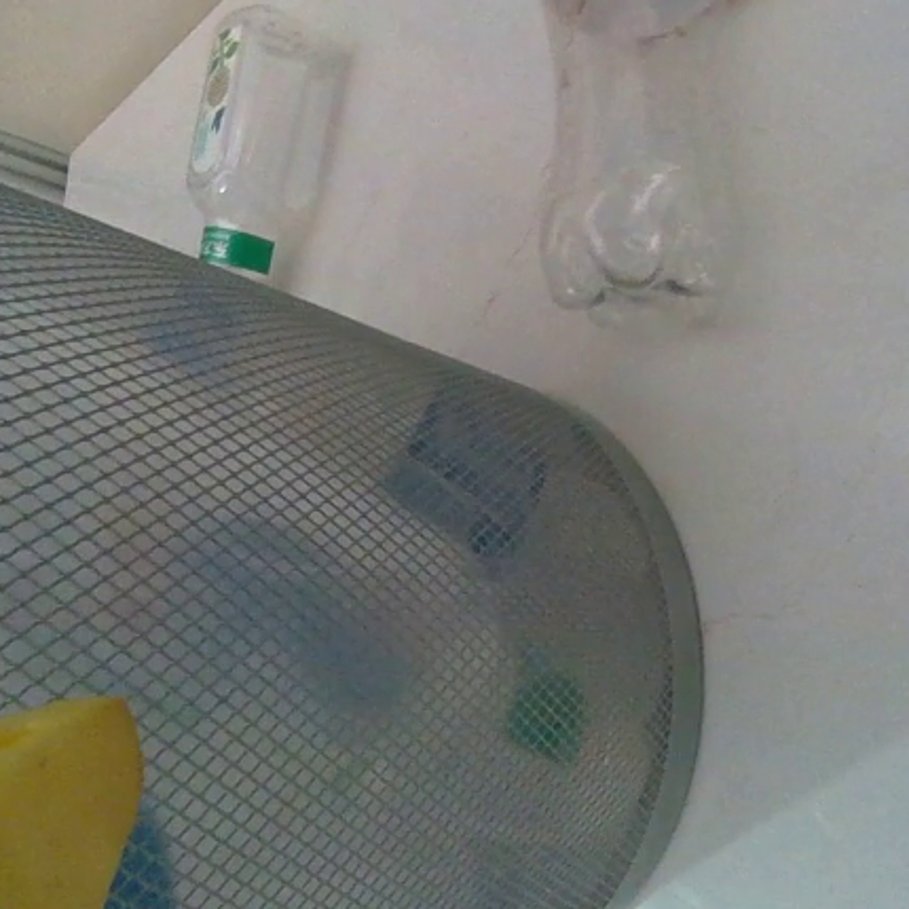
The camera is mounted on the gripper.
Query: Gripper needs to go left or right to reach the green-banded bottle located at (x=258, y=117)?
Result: Left
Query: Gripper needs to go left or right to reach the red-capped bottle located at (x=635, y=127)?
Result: Right
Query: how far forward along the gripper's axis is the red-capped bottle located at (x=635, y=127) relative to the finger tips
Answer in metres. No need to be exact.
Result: 0.25m
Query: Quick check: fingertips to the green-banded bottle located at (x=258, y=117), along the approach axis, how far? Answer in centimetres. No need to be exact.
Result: 39cm
